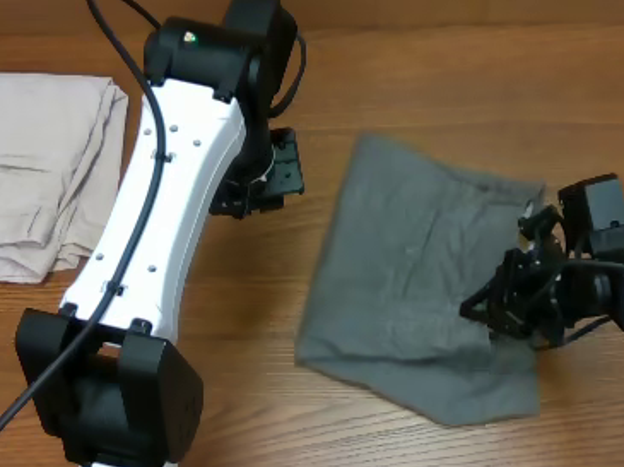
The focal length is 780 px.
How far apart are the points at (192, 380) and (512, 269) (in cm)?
36.8
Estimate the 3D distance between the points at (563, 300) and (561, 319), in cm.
2.7
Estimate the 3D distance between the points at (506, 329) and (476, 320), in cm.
4.5
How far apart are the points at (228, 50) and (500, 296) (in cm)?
36.0
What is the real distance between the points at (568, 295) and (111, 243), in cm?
43.1
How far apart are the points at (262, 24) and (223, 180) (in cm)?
14.3
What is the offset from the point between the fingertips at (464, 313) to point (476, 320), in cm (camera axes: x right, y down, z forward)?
0.9, 0.7, -3.1
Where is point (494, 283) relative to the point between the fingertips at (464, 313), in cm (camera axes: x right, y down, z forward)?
2.8, -3.4, -4.0
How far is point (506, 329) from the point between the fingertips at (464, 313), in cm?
7.7
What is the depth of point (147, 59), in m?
0.561
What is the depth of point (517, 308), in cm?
77.1
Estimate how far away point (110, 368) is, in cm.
52.7
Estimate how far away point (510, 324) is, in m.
0.789
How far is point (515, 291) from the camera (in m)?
0.774
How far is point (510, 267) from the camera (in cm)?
77.5
